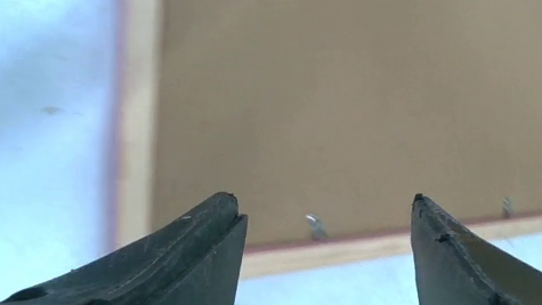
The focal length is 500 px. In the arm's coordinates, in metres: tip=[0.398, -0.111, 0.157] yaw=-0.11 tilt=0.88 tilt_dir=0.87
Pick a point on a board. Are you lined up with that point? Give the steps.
Board: at (374, 10)
Going straight down, the gripper lands at: (183, 134)
Error right in the image ≈ 0.129 m
Error up in the image ≈ 0.072 m
Image right, in the arm's axes = (cos(yaw), sin(yaw)) = (cos(-0.11), sin(-0.11)) = (0.994, -0.110)
Image up, in the arm's axes = (-sin(yaw), cos(yaw)) = (0.110, 0.994)
Move = error right * image right + error up * image up = 0.129 * (0.994, -0.110) + 0.072 * (0.110, 0.994) = (0.136, 0.057) m
New position = tip + move = (0.398, -0.111) + (0.136, 0.057) = (0.534, -0.054) m
Distance to move = sqrt(0.136^2 + 0.057^2) = 0.147 m
Lined up (within 0.02 m)? 0.147 >= 0.02, so no
